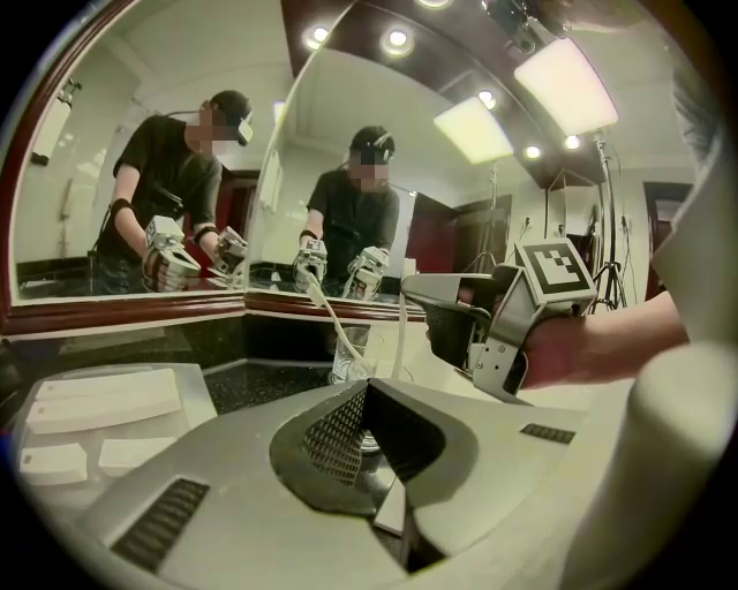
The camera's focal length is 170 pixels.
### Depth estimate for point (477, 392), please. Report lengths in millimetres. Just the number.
294

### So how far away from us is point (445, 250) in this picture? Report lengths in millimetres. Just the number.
2032

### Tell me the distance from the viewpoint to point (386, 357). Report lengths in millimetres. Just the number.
367

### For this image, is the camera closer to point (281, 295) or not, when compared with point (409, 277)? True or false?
False.

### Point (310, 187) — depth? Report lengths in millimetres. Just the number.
1516

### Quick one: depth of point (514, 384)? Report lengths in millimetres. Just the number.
109

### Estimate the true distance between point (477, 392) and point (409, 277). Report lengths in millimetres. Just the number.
308

